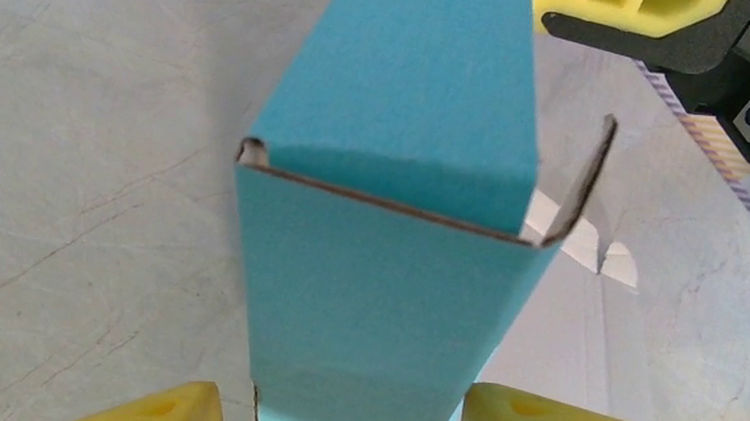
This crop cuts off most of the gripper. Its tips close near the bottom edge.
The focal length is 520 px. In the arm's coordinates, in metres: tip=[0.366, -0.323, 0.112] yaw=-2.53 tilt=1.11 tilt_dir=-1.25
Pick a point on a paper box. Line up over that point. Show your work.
Paper box: at (387, 166)
Spot straight below the gripper: (341, 411)
Offset right in the picture ~ -0.026 m (measured parallel to the ground, though from here the point appears right of the landing spot)
Offset up in the picture ~ 0.011 m
Picture right, in the arm's axes = (cos(yaw), sin(yaw)) = (cos(-2.53), sin(-2.53)) = (-0.819, -0.574)
Picture up, in the arm's axes = (-sin(yaw), cos(yaw)) = (0.574, -0.819)
Move = offset right * picture right + offset up * picture up = -0.026 * (-0.819, -0.574) + 0.011 * (0.574, -0.819) = (0.028, 0.006) m
New position = tip + move = (0.366, -0.323) + (0.028, 0.006) = (0.394, -0.317) m
Length of the move = sqrt(0.028**2 + 0.006**2) = 0.029 m
Lined up before moving (within 0.02 m)? 0.029 >= 0.02, so no
